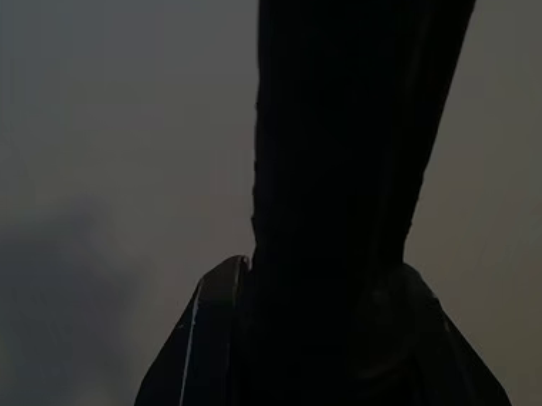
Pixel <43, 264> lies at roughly 33.2 cm from the camera.
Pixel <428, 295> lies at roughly 8.6 cm from the camera.
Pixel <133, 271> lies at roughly 33.4 cm from the camera.
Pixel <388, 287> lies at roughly 7.2 cm from the camera.
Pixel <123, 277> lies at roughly 33.8 cm from the camera.
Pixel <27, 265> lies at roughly 33.4 cm from the camera.
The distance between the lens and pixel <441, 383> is 7.2 cm.
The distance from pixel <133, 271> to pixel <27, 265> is 6.1 cm.
